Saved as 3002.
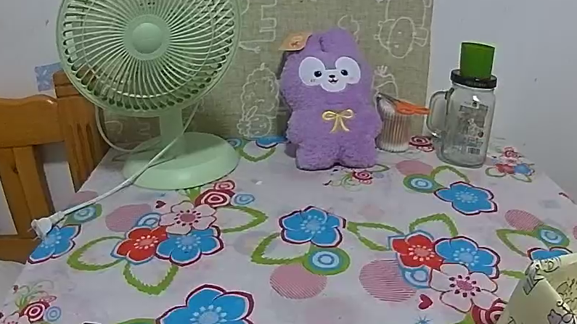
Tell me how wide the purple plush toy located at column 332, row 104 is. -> 0.134m
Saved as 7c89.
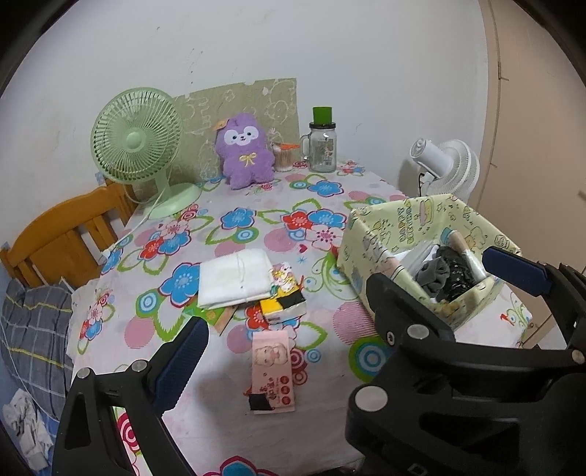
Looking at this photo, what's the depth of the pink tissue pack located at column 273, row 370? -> 0.206m
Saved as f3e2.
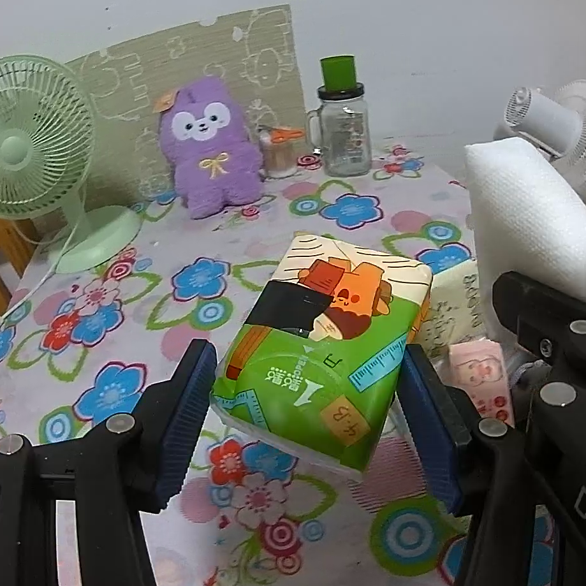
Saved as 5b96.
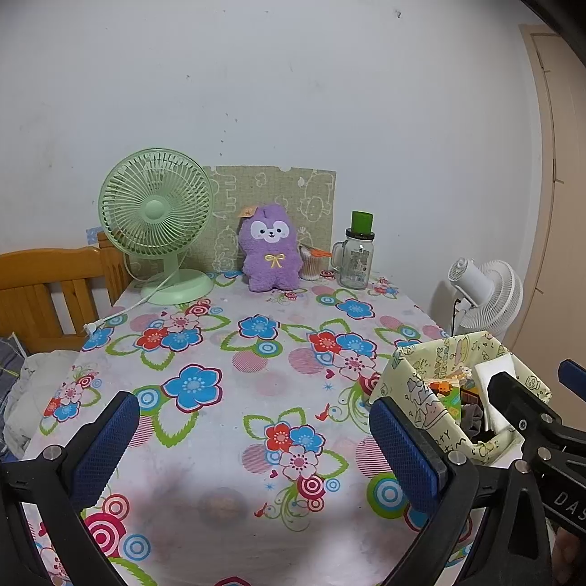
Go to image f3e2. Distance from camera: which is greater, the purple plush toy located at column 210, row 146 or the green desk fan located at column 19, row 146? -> The purple plush toy
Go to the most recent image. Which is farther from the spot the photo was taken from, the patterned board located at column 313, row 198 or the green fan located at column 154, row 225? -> The patterned board
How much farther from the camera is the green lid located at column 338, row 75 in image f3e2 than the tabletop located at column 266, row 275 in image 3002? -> 0.108m
